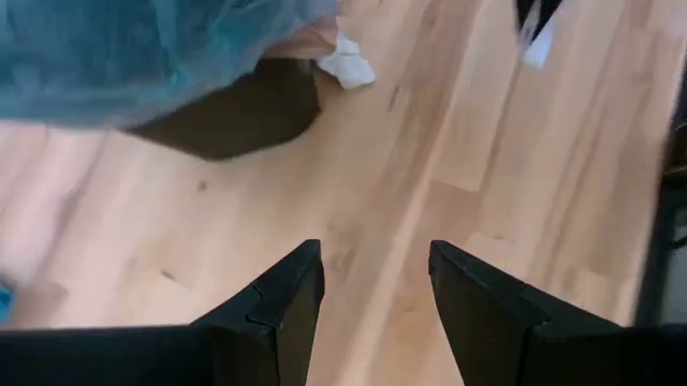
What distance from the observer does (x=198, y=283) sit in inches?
13.26

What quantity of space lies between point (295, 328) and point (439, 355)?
26.0 centimetres

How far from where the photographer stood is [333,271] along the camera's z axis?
0.321 meters

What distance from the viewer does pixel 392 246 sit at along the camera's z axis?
1.047 ft

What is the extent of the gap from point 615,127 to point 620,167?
1.53 inches

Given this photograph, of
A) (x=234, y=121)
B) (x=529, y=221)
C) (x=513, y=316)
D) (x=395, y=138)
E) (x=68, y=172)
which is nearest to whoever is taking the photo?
(x=513, y=316)

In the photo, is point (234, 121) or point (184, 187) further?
point (184, 187)

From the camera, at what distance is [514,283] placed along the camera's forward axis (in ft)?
0.244

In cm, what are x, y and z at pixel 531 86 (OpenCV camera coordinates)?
(17.9, -10.7, 33.4)

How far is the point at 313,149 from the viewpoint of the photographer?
35.2 cm

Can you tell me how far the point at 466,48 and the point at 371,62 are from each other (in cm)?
9.7

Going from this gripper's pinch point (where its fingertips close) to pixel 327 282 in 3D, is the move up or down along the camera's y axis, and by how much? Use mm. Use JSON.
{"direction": "down", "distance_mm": 60}

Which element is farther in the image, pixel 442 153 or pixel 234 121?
pixel 442 153

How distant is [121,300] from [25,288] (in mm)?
115

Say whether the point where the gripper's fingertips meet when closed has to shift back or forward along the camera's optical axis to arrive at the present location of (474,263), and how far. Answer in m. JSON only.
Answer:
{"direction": "back", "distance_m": 0.023}

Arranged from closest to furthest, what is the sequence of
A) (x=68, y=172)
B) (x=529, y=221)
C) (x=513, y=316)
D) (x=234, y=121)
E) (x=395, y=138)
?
(x=513, y=316) → (x=234, y=121) → (x=529, y=221) → (x=395, y=138) → (x=68, y=172)

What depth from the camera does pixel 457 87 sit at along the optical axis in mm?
345

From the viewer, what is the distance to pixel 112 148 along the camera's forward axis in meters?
0.387

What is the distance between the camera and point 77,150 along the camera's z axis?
0.394m

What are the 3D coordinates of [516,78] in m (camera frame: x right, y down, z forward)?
(0.167, -0.115, 0.338)

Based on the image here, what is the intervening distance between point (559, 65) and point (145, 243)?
0.450 m

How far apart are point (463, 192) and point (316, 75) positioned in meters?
0.194

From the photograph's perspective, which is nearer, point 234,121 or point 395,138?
point 234,121

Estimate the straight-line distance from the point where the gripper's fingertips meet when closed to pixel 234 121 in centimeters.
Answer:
20.9

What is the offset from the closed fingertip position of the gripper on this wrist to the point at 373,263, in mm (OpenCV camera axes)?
(14, 42, 208)

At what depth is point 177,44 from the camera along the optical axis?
0.529 ft

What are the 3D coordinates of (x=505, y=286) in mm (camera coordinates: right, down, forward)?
(33, 19, 72)
